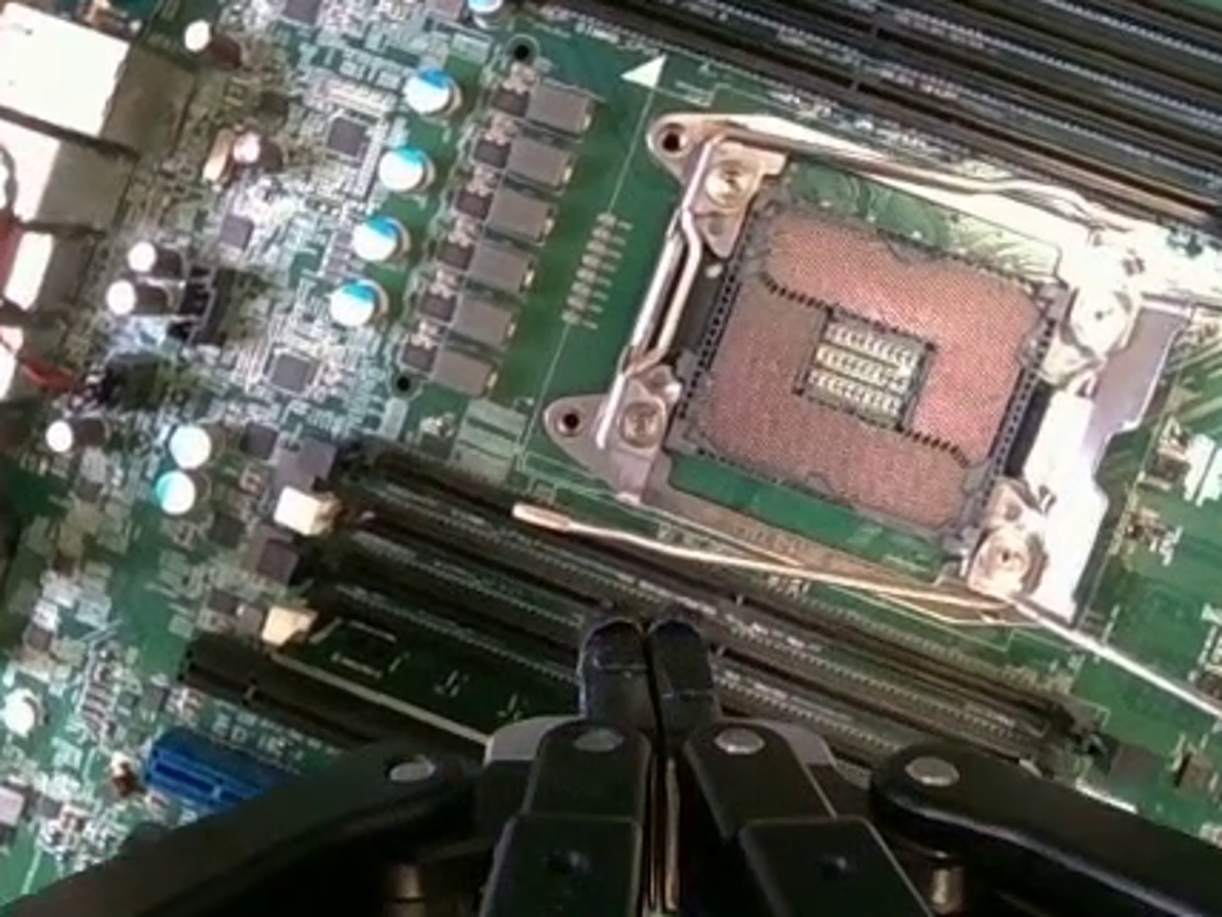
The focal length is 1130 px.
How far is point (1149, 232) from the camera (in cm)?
19.8
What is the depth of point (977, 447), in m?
0.20
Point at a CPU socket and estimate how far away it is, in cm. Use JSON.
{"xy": [915, 349], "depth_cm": 20.4}
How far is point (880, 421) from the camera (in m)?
0.20
